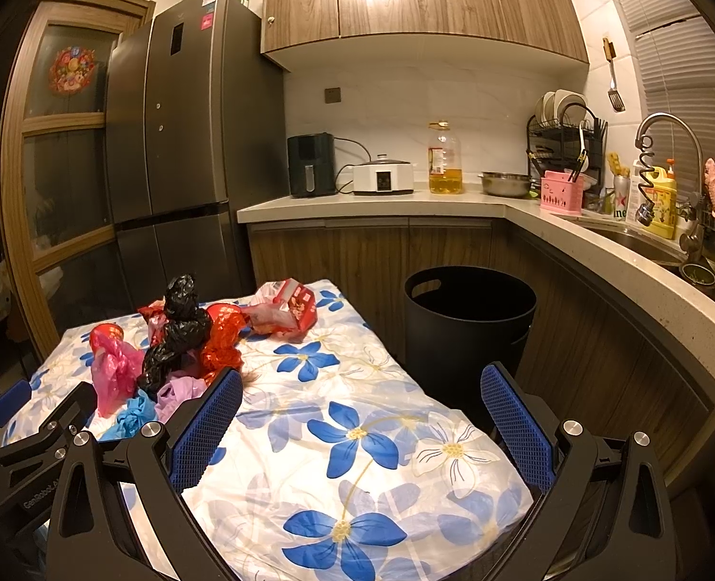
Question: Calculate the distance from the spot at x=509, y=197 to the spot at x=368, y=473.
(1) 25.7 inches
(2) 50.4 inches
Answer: 2

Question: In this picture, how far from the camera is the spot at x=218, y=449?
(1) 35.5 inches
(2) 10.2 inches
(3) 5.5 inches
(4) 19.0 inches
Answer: 2

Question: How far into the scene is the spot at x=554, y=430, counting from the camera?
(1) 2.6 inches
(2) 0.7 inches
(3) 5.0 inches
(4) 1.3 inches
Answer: 1

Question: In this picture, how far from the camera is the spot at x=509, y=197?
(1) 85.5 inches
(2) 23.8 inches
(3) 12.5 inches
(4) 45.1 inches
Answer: 4

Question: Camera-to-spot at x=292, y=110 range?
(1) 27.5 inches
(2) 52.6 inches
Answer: 2

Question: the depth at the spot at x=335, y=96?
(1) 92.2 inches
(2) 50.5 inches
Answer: 2

